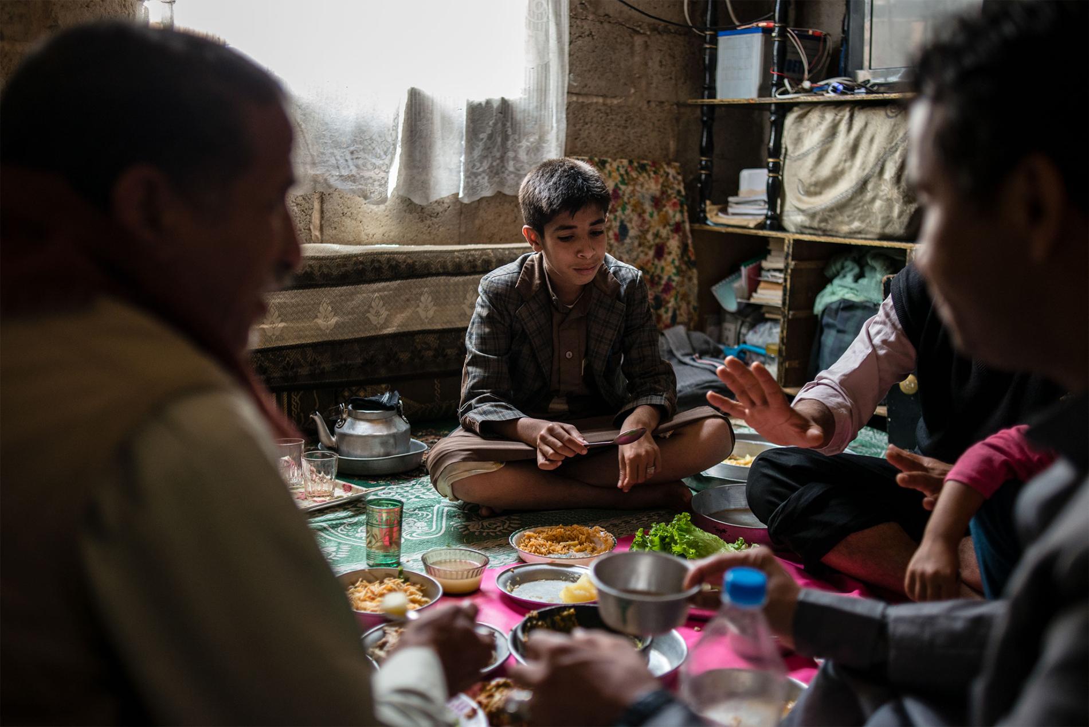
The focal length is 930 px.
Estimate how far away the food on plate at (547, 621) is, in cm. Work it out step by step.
Edge pixels: (522, 623), (577, 619)
Real span: about 10.7 cm
Span in the image = sqrt((577 - 522)^2 + (623 - 619)^2) = 55 px
Distance = focal length * real span / span in the image = 930 * 10.7 / 55 = 180.9 cm
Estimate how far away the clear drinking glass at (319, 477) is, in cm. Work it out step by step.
Edge pixels: (319, 450), (319, 498)
Real span: about 15.7 cm
Span in the image = 498 - 450 = 48 px
Distance = focal length * real span / span in the image = 930 * 15.7 / 48 = 304.2 cm
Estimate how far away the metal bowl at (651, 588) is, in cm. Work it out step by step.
Edge pixels: (594, 586), (701, 586)
Real span: about 16.6 cm
Span in the image = 701 - 594 = 107 px
Distance = focal length * real span / span in the image = 930 * 16.6 / 107 = 144.3 cm
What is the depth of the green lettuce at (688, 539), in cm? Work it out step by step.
Edge pixels: (638, 528), (747, 547)
Real span: about 28.7 cm
Span in the image = sqrt((747 - 638)^2 + (547 - 528)^2) = 111 px
Distance = focal length * real span / span in the image = 930 * 28.7 / 111 = 240.5 cm
